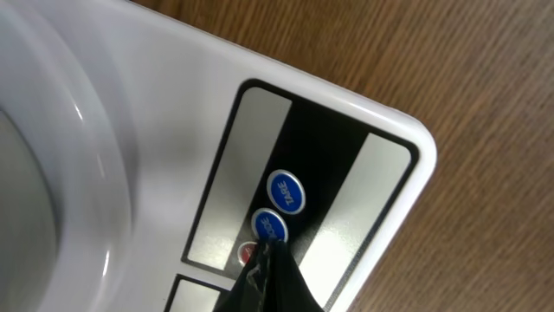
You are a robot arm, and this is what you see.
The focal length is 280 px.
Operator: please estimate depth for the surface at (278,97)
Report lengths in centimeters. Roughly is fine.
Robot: 8
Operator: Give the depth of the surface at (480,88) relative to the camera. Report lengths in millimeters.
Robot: 86
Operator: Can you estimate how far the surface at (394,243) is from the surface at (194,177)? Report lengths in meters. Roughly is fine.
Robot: 0.08
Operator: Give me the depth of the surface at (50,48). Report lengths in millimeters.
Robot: 75
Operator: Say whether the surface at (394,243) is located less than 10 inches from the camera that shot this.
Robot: Yes
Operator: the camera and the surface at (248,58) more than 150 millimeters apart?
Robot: No
